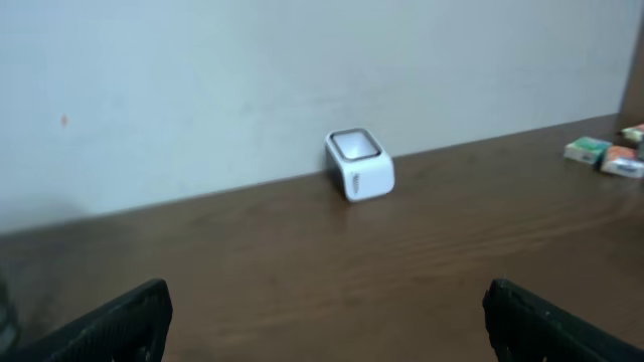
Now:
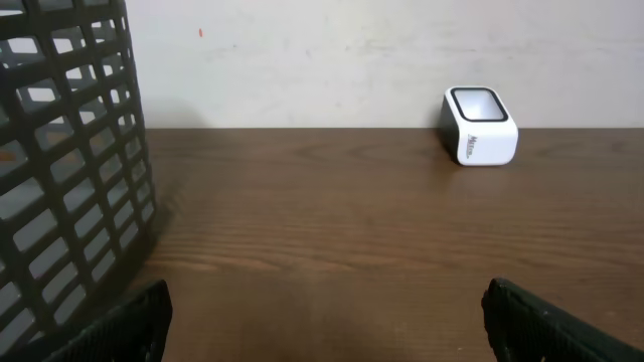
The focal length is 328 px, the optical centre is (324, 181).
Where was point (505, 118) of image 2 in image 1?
[379, 152]
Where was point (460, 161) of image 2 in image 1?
[349, 199]
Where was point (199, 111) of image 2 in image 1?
[75, 200]
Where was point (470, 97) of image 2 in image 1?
[347, 139]
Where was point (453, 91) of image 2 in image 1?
[332, 136]
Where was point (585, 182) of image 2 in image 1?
[453, 194]
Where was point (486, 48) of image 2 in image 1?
[351, 96]
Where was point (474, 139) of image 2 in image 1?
[358, 175]
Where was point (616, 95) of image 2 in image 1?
[460, 117]
